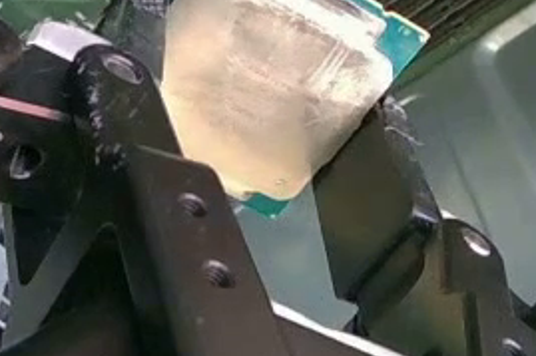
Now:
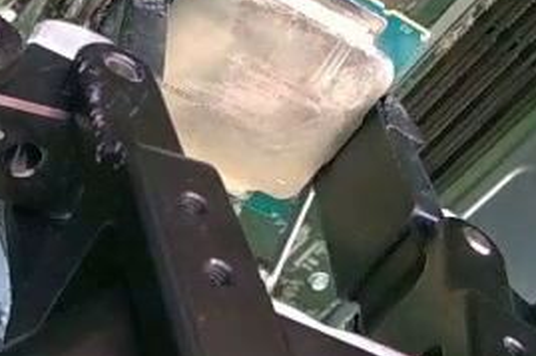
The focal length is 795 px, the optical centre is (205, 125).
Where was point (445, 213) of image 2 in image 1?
on the gripper
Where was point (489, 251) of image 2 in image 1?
on the gripper
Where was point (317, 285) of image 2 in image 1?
hidden
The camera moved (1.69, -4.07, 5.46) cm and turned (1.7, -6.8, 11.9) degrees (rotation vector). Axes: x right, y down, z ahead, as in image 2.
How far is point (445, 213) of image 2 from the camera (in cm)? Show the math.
Match in image 1: it moves with the camera, so can't triangulate
Depth ≈ 12.6 cm
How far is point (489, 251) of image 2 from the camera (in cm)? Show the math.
Match in image 1: it moves with the camera, so can't triangulate
Depth ≈ 11.8 cm
